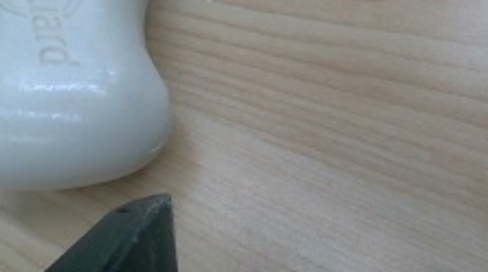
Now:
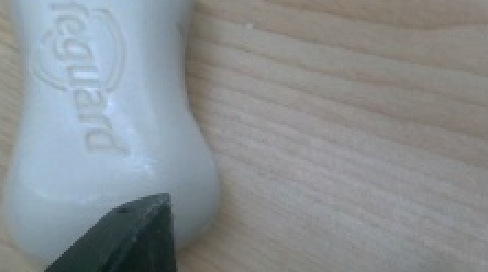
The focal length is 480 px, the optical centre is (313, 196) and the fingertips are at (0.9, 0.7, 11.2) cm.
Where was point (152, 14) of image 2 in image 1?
out of view
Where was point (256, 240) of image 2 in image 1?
[210, 178]
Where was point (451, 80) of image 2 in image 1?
[397, 40]
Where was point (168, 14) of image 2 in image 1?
out of view
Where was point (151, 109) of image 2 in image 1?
[106, 34]
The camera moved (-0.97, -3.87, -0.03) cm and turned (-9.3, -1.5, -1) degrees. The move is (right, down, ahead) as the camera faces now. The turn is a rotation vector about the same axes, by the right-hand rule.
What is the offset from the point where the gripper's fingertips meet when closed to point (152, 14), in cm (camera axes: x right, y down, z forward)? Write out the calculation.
In image 1: out of view, so can't triangulate
Depth by eye ≈ 11.8 cm
Right of the camera = (x - centre x) × depth / focal length = (152 - 313) × 11.8 / 480 = -4.0 cm
Down from the camera = (y - centre y) × depth / focal length = (14 - 196) × 11.8 / 480 = -4.5 cm
From the fingertips = (right, down, depth) - fingertips = (-4.0, -4.5, 11.8) - (0.9, 0.7, 11.2) = (-4.9, -5.2, 0.6) cm
Is that point where the fingertips would close? no
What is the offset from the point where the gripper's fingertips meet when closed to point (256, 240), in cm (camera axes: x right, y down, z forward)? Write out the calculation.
In image 1: (210, 178)
Lens distortion: small
With the camera's turn undone = (210, 178) rotated by (9.3, 1.5, 1) degrees = (222, 97)
Shift in y = 97 - 240 = -143 px
Pixels from centre = 97 - 196 = -99 px
Depth = (focal length × move down - pixels from centre × move ahead) / shift = (480 × (-3.87) - (-99) × (-0.03)) / (-143) = (-1857.6 - 2.97) / (-143) = -1860.57 / (-143) = 13.0 cm
Right of the camera = (x - centre x) × depth / focal length = (256 - 313) × 13.0 / 480 = -1.5 cm
Down from the camera = (y - centre y) × depth / focal length = (240 - 196) × 13.0 / 480 = 1.2 cm
From the fingertips = (right, down, depth) - fingertips = (-1.5, 1.2, 13.0) - (0.9, 0.7, 11.2) = (-2.4, 0.5, 1.8) cm
Is that point where the fingertips would close? no
